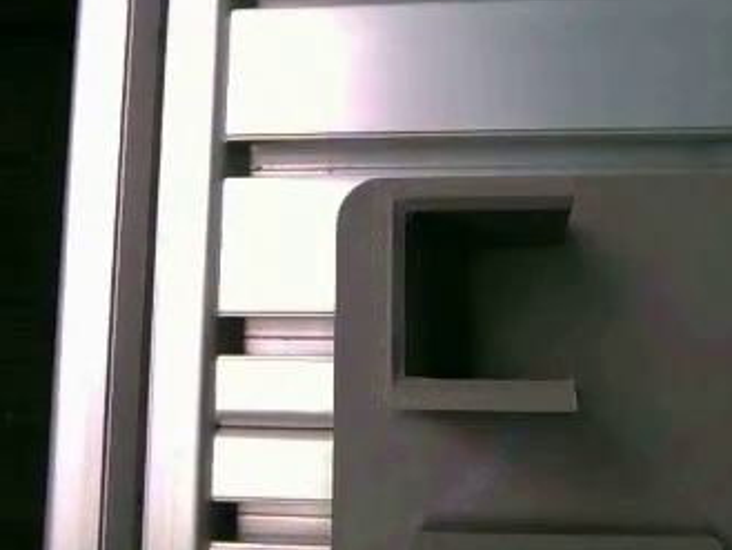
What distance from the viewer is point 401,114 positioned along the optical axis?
0.196 metres

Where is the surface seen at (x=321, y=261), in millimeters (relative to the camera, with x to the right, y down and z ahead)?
(-10, -3, 195)

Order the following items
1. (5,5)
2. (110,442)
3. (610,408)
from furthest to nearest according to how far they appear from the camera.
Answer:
(5,5) > (110,442) > (610,408)

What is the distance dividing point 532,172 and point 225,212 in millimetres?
69

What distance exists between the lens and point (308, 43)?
0.202 metres

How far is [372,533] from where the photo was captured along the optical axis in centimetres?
18.0

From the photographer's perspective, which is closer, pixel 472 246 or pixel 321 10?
pixel 472 246

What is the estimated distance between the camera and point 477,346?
181 millimetres

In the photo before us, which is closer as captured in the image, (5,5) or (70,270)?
(70,270)

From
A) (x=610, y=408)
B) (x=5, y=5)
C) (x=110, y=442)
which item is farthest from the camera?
(x=5, y=5)

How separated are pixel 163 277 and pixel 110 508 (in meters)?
0.052

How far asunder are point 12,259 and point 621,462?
1.050 meters

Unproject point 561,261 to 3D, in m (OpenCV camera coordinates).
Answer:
(0.041, -0.003, 0.180)

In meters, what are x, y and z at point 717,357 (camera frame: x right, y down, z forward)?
(0.071, 0.017, 0.173)

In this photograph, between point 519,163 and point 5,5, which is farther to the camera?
point 5,5

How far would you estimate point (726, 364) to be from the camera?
6.78 inches

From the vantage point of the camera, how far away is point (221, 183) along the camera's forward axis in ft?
0.661

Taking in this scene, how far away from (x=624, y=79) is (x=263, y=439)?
0.366ft

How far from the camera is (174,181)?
202 mm

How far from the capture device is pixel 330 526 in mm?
190

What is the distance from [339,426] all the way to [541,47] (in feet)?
0.307

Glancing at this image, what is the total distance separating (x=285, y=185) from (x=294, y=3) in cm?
4.4

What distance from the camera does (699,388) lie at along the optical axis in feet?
0.566
